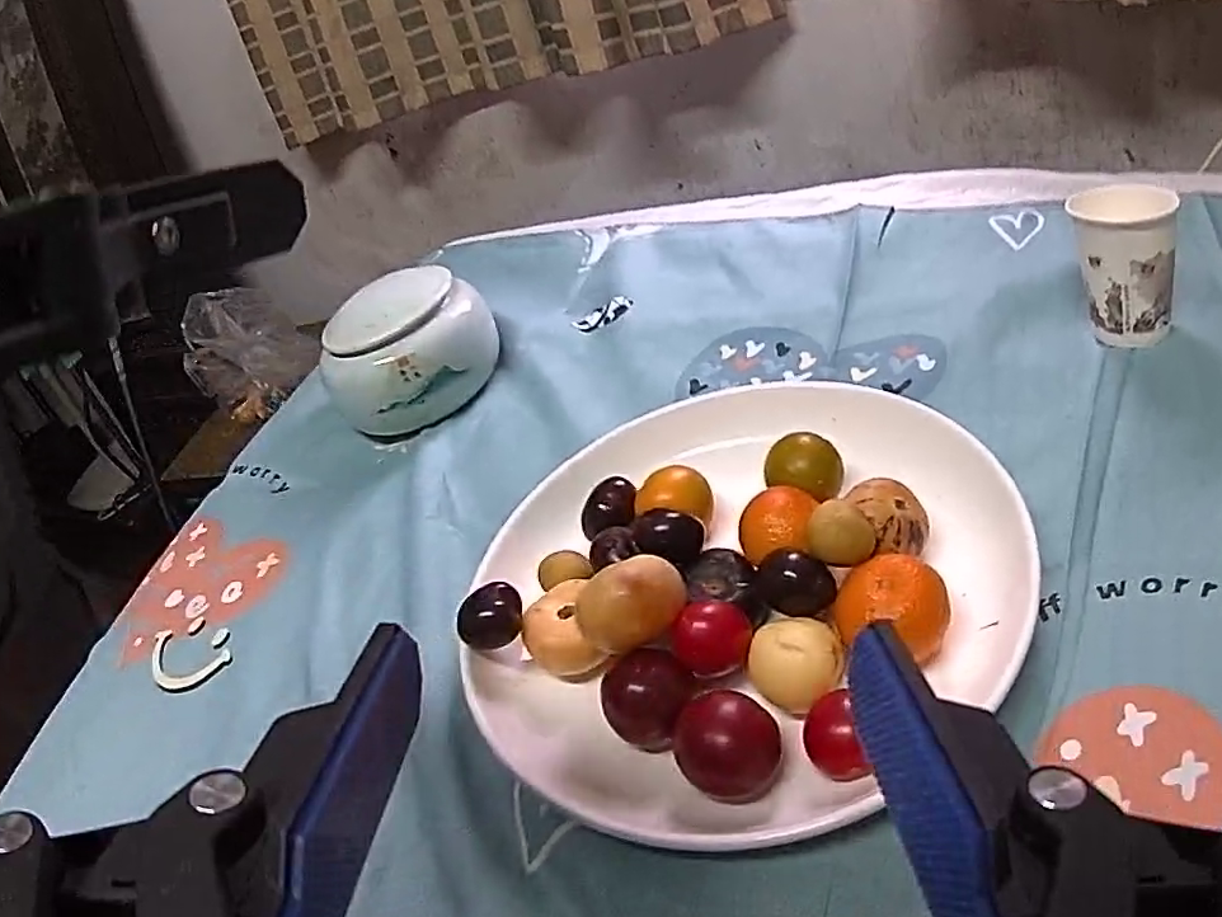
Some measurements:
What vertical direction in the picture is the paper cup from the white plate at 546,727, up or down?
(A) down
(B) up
B
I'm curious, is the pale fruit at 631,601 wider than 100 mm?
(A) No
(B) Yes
A
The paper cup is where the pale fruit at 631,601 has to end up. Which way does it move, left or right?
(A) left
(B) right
B
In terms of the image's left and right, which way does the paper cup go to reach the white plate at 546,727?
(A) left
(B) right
A
